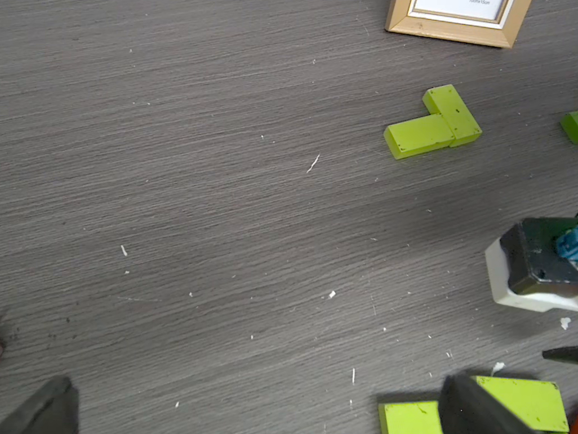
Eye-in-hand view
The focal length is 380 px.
Can you tell me the distance from the gripper's fingers to the lime green block @ (529, 398)?
(A) 27 cm
(B) 15 cm
-> A
